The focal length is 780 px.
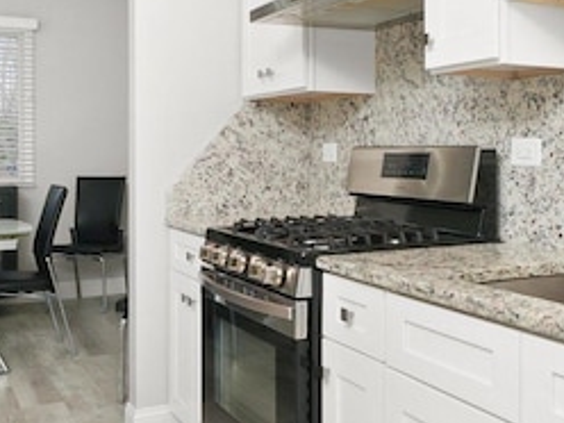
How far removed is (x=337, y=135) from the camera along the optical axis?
340cm

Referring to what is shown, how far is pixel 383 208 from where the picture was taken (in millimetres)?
2795

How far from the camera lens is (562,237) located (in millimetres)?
2088

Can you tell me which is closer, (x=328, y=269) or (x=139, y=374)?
(x=328, y=269)

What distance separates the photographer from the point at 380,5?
8.23ft

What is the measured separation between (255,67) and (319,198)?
65cm

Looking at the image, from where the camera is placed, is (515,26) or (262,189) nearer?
(515,26)

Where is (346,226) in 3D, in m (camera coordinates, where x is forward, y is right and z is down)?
(2.59, 0.22, 0.05)

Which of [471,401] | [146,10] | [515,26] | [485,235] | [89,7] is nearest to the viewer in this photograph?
[471,401]

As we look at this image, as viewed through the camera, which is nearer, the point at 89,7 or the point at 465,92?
the point at 465,92

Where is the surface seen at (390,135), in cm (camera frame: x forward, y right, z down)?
(299, 43, -30)

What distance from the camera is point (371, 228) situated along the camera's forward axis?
2504mm

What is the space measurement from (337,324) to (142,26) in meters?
1.85

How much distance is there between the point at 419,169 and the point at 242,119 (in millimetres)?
1165

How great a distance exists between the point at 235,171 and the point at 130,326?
2.56 ft

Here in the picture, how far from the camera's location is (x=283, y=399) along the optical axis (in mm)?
2138

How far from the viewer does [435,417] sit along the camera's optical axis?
1598 mm

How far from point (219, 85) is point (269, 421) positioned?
1.70 meters

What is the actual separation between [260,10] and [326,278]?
1.17m

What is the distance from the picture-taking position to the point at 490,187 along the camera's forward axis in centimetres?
234

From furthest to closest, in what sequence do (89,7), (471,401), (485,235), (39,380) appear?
(89,7) > (39,380) > (485,235) > (471,401)

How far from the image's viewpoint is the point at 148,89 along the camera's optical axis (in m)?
3.32

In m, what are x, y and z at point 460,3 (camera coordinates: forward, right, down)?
(1.96, 0.47, -0.54)
